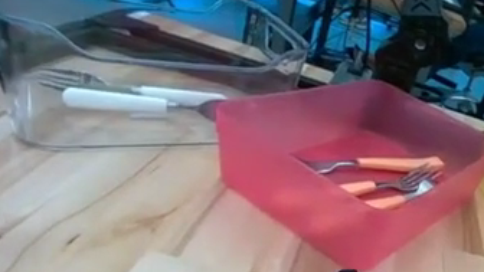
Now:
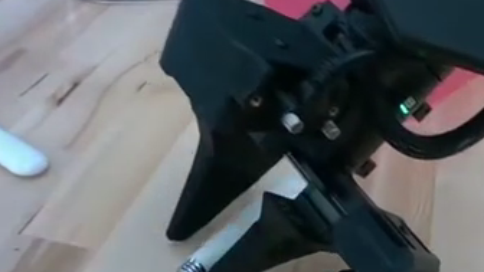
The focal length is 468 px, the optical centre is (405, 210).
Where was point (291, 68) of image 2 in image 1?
moved
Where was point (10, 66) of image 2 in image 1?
out of view
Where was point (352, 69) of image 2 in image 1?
moved
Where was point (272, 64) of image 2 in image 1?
moved
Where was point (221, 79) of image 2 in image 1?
moved
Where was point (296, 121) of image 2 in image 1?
moved
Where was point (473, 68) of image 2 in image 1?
moved
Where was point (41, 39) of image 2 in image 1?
out of view
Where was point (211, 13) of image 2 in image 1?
moved
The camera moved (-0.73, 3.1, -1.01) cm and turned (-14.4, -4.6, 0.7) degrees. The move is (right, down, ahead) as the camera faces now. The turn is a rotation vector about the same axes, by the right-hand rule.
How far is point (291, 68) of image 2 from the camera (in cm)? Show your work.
Same point in image 1: it moved, so can't triangulate
Estimated depth ≈ 15.5 cm
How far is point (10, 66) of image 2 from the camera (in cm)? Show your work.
Same point in image 1: out of view, so can't triangulate
Estimated depth ≈ 30.2 cm
